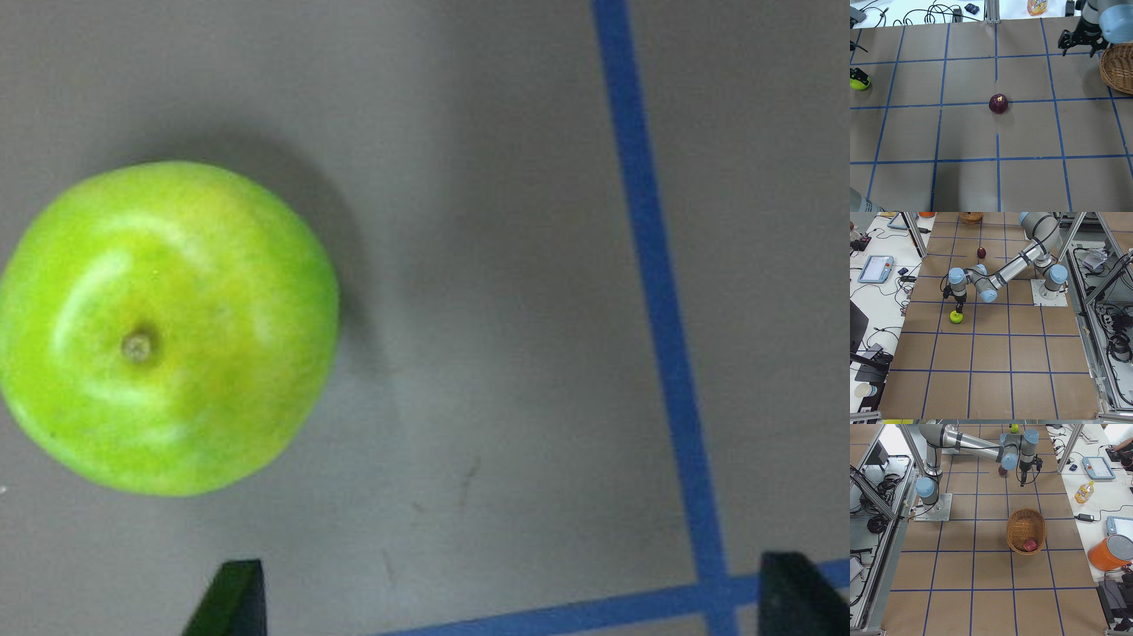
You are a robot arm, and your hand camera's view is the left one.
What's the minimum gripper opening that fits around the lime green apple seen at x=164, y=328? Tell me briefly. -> I'd estimate 8.2 centimeters.
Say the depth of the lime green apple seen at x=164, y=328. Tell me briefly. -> 18.9 centimeters, roughly.
